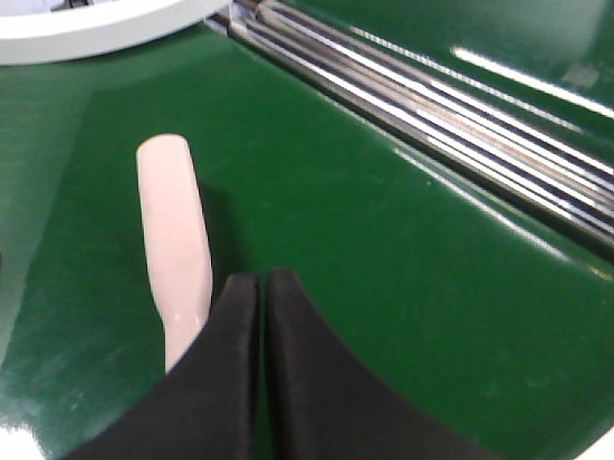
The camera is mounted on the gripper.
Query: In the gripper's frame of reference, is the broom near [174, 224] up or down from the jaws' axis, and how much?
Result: down: 8.0 cm
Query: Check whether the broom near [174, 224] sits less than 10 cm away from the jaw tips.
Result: no
